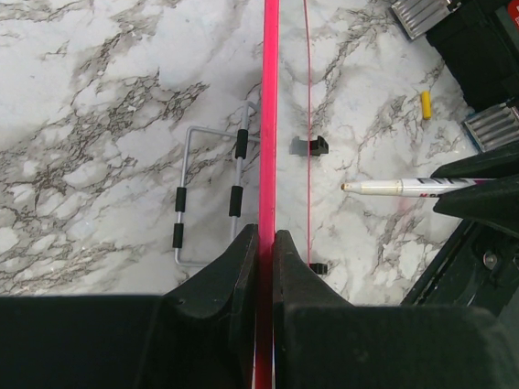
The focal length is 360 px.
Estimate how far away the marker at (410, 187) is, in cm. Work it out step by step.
Physical size ≈ 6.0 cm
Edges: (341, 187), (462, 187)
Apparent size = 462 - 341 = 121 px
Depth = focal length × physical size / apparent size = 360 × 6.0 / 121 = 17.9 cm
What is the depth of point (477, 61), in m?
0.544
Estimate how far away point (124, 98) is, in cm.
37.9
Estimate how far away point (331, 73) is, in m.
0.498
